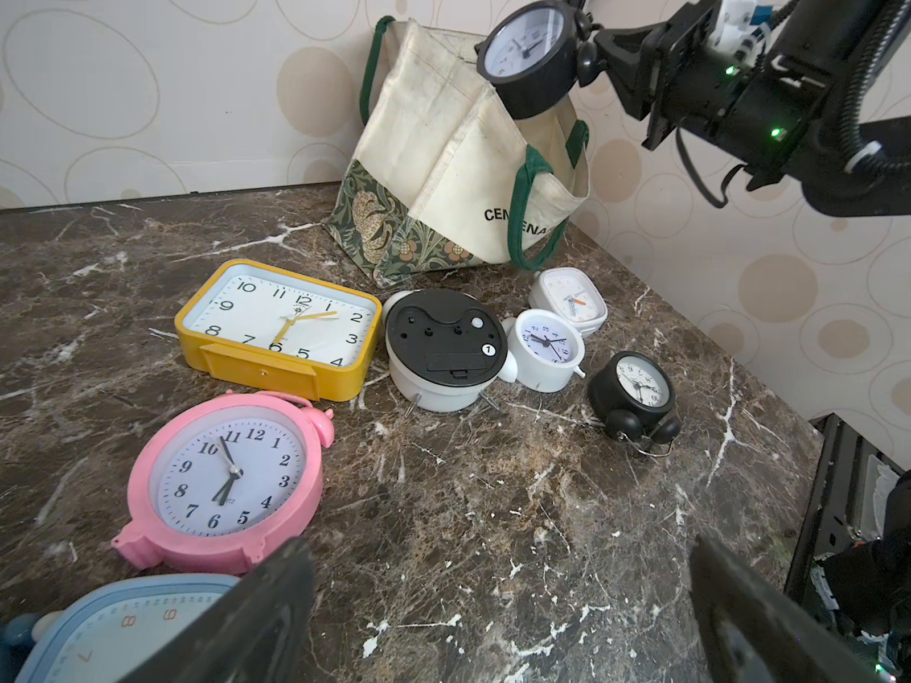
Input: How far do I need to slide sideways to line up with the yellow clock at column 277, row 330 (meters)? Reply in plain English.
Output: For the yellow clock at column 277, row 330: 0.198 m to the left.
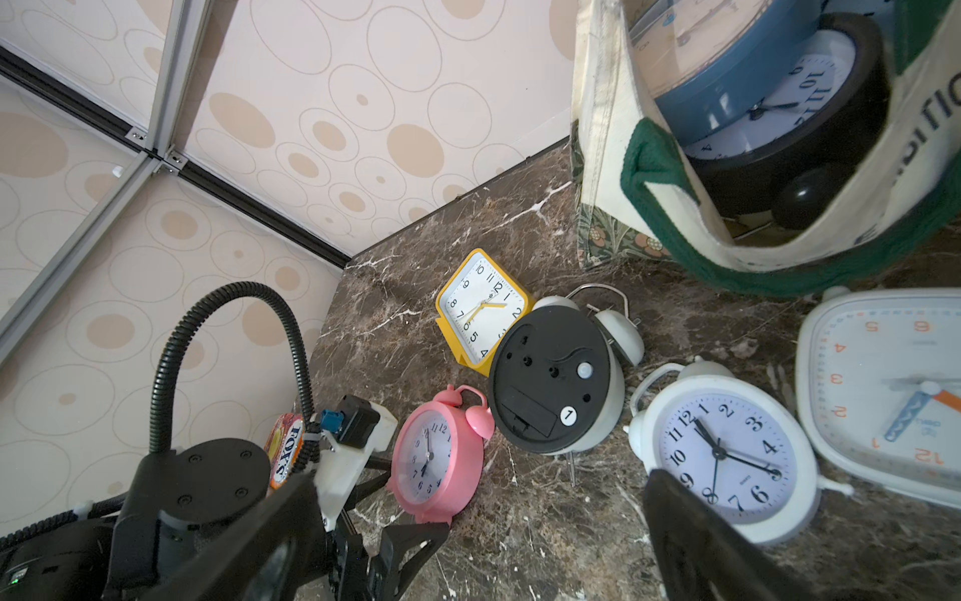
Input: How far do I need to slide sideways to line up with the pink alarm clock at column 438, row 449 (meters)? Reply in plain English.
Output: For the pink alarm clock at column 438, row 449: 0.046 m to the left.
